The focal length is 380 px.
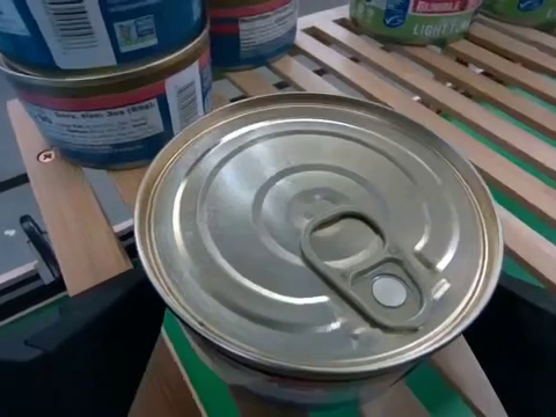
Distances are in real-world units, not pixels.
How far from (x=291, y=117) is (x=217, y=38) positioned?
0.388 ft

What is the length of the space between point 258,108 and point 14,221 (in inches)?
68.00

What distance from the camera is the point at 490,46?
241mm

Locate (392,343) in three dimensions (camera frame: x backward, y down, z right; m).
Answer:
(-0.069, 0.025, 0.021)

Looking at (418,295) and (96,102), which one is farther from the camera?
(96,102)

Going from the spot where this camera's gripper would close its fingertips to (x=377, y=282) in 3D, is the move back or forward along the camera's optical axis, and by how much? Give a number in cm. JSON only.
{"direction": "back", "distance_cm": 3.3}

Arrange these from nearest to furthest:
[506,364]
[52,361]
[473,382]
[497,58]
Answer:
1. [52,361]
2. [506,364]
3. [473,382]
4. [497,58]

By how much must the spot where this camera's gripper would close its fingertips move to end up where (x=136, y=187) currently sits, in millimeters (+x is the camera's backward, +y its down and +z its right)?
(-45, -29, -69)

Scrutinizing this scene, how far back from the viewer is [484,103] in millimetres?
202

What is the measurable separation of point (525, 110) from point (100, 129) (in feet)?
0.66

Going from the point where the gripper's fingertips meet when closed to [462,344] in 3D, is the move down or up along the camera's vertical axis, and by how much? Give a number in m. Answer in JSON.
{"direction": "down", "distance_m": 0.021}

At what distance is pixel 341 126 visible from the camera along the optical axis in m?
0.10

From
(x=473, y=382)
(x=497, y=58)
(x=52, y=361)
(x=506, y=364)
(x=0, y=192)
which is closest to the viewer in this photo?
(x=52, y=361)

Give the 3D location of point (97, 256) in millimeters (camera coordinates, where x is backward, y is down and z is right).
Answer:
(-133, 17, -64)

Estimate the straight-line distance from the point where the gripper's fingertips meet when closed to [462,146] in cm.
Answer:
10.7

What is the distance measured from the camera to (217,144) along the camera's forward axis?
3.87 inches

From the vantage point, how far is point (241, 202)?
8.8 cm

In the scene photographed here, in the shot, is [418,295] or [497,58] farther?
[497,58]

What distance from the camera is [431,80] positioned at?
0.686ft

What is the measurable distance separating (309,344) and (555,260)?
0.364 feet

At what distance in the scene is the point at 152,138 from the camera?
153 mm

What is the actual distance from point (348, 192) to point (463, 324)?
0.122 feet

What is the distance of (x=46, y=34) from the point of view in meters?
0.12

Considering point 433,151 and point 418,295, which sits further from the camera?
point 433,151

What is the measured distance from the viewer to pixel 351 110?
108 millimetres

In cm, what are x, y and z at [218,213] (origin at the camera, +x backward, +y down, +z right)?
(-8.5, 0.1, -1.3)
